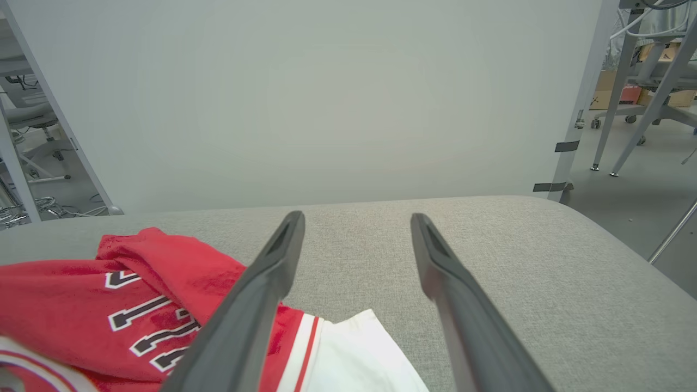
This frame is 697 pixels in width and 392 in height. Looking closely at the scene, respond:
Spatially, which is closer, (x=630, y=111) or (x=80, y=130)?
(x=80, y=130)

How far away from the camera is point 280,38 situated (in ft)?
1.64

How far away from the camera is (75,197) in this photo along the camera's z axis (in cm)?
151.5

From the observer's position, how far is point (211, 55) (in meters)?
0.53

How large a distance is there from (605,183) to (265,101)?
1.57 metres

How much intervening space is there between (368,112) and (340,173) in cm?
15.4

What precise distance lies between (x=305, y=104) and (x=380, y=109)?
15.8cm

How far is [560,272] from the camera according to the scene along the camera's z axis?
0.27 meters

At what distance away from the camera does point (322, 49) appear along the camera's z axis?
0.50 m

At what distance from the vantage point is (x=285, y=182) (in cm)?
65.6

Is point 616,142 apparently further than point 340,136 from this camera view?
Yes

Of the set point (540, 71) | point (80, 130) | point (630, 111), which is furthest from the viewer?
point (630, 111)

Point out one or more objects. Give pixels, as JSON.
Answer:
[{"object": "garment", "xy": [55, 310]}]

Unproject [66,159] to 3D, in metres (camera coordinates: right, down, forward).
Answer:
(-2.286, -0.293, 2.054)

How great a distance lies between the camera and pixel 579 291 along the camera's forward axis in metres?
0.25

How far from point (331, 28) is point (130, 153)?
1.963ft

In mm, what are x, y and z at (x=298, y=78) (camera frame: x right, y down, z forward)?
(-100, -237, 532)

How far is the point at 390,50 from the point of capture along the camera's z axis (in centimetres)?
49.0
